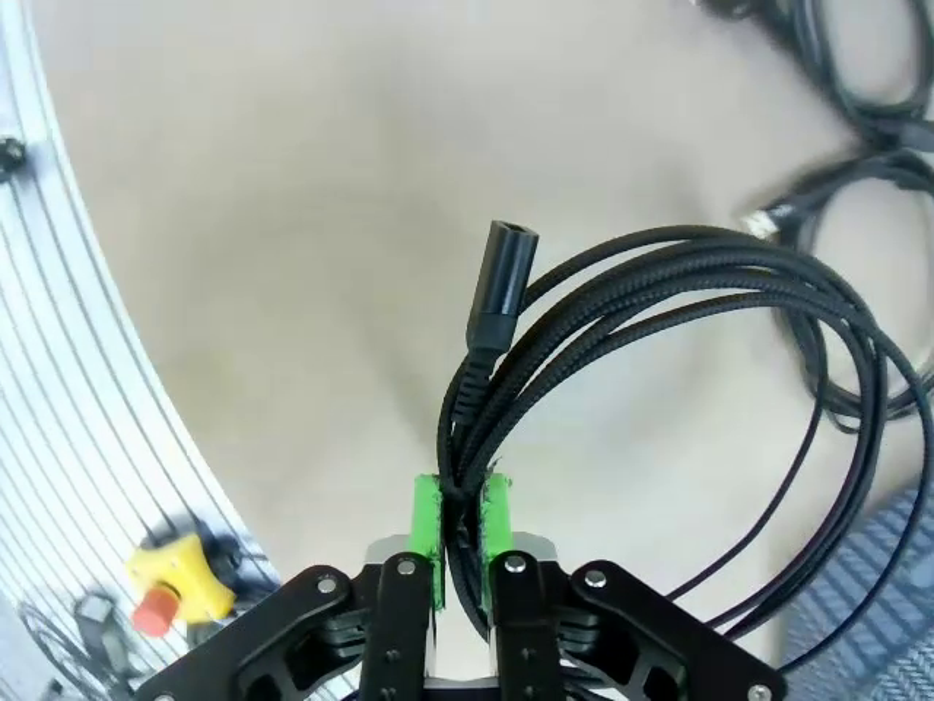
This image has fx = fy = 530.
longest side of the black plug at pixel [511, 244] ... 0.050 m
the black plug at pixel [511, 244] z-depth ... 0.118 m
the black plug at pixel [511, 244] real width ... 0.011 m
